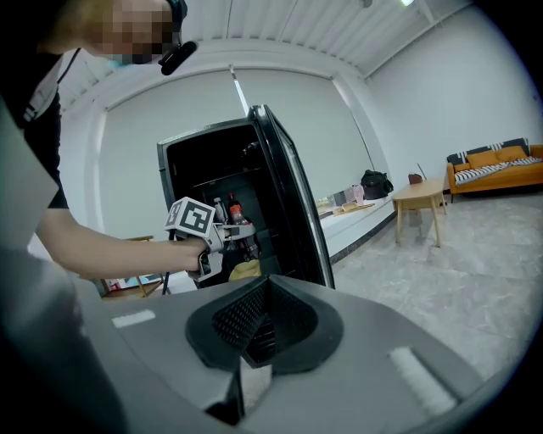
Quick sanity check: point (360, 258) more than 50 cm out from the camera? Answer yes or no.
yes

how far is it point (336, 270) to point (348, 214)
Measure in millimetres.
579 mm

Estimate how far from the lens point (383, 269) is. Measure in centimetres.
75.1 cm

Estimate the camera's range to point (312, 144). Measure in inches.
51.5 in

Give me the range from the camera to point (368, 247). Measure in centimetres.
113.2 cm

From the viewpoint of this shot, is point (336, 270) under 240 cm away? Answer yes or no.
yes

